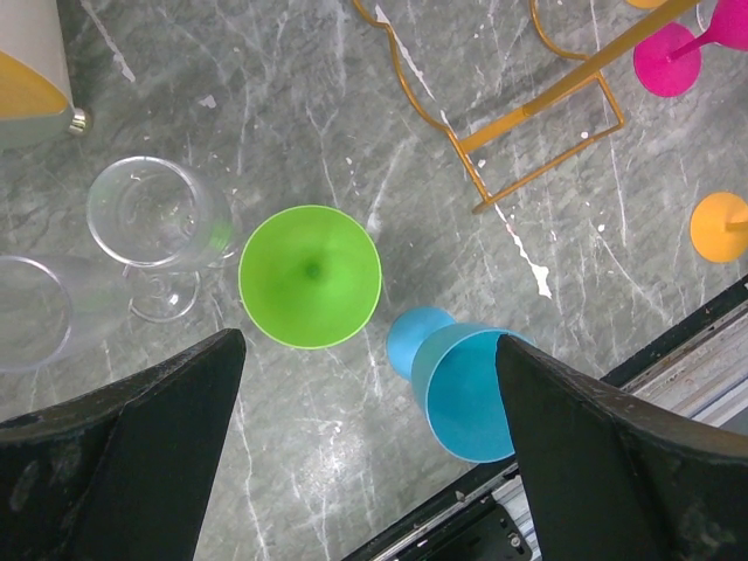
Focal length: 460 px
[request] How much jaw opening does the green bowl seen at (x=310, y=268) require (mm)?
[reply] The span of the green bowl seen at (x=310, y=268) from edge to edge is 83 millimetres.
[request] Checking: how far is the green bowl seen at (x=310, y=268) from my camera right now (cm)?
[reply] Measured from the camera, the green bowl seen at (x=310, y=268) is 37.9 centimetres away.
